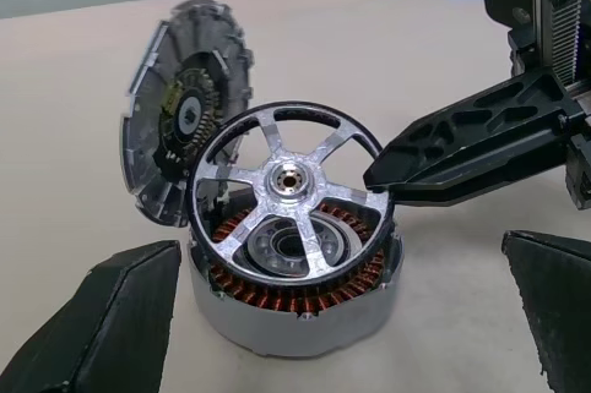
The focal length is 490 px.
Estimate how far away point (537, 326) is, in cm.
9.4
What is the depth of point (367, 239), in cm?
17.1
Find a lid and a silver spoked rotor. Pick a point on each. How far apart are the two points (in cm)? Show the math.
Lid: at (190, 85), depth ~ 16.9 cm
Silver spoked rotor: at (291, 185), depth ~ 17.8 cm
Gap across the image ~ 5.0 cm
Depth gap = 17.8 - 16.9 = 0.9 cm
Straight-line distance = sqrt(gap across the image**2 + depth gap**2) = sqrt(5.0**2 + 0.9**2) = 5.1 cm
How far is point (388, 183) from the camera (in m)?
0.169
